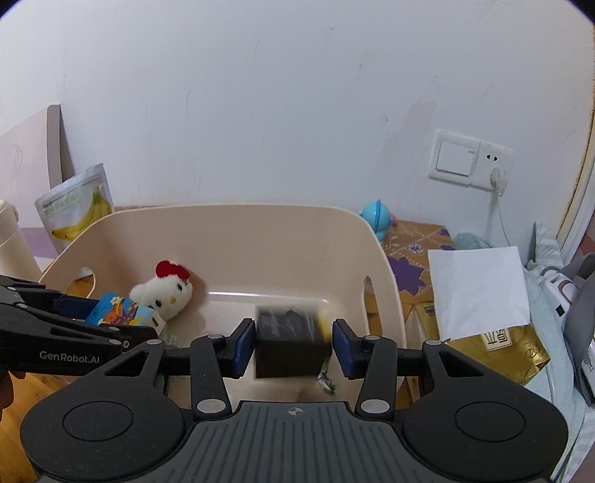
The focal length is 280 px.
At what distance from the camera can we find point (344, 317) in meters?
0.284

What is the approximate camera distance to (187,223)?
273 mm

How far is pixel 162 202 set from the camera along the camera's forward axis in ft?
1.722

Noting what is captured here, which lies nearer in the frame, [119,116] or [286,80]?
[286,80]

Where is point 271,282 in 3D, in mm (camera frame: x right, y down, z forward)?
(-26, 24, 313)

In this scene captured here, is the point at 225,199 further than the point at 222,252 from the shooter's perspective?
Yes

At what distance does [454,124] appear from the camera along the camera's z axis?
362 mm

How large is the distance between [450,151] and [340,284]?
0.315 m

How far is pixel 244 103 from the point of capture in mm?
391

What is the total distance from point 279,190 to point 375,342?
1.376 ft

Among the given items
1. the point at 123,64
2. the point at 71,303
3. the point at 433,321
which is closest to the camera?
the point at 71,303

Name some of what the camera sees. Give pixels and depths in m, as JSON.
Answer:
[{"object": "banana chips bag", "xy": [77, 208], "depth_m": 0.308}, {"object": "blue toy", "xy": [378, 219], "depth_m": 0.380}, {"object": "gold bag", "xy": [498, 352], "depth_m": 0.178}, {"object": "blurred black box", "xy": [290, 342], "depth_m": 0.120}, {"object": "cream plastic basket", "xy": [237, 223], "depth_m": 0.272}, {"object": "red bow", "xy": [165, 269], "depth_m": 0.278}]

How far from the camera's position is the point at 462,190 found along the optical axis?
1.402ft

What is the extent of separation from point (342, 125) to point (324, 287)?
0.870 ft

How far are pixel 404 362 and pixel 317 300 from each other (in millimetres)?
221

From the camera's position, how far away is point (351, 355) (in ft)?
0.317

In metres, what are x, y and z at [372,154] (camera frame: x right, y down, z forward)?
(0.127, -0.175, 0.421)

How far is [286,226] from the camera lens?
271mm
